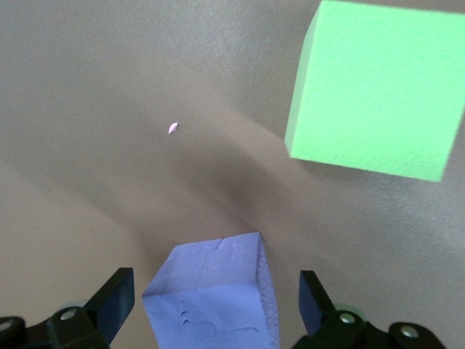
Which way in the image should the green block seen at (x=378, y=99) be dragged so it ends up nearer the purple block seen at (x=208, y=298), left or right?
Left
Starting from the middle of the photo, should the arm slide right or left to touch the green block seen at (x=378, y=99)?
Right
